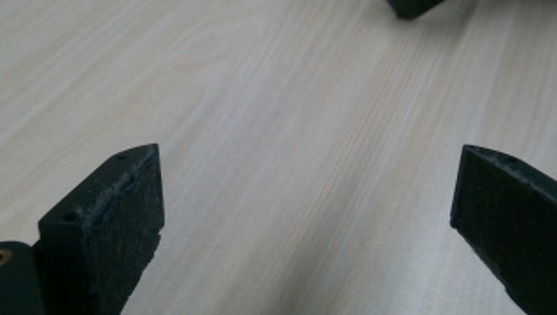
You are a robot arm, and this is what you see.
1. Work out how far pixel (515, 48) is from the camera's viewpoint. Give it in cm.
21.1cm
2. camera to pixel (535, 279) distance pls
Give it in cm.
7.4cm
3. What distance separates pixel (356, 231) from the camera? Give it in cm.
15.6cm
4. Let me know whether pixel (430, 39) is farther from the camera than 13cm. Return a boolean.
True
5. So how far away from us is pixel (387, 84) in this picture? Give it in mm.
193mm
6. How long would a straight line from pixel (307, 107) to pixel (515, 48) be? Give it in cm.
12.9cm
